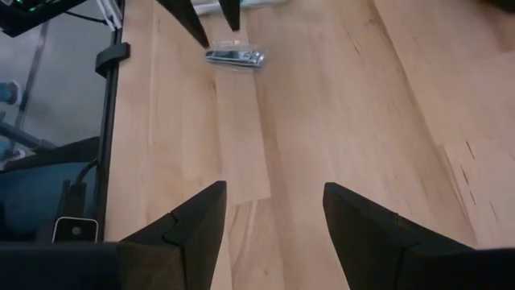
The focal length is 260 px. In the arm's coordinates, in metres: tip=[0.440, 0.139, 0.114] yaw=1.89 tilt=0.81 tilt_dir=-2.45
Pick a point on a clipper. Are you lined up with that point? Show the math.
Clipper: at (234, 57)
Spot straight below the gripper: (320, 220)
Gap right in the image ≈ -0.079 m
Gap up in the image ≈ 0.180 m
Image right, in the arm's axes = (cos(yaw), sin(yaw)) = (cos(1.89), sin(1.89)) = (-0.314, 0.949)
Image up, in the arm's axes = (-sin(yaw), cos(yaw)) = (-0.949, -0.314)
Move = gap right * image right + gap up * image up = -0.079 * (-0.314, 0.949) + 0.180 * (-0.949, -0.314) = (-0.146, -0.131) m
Goal = tip + move = (0.440, 0.139) + (-0.146, -0.131) = (0.294, 0.008) m
Distance to move = sqrt((-0.146)^2 + (-0.131)^2) = 0.196 m
Lined up (within 0.02 m)? 0.196 >= 0.02, so no
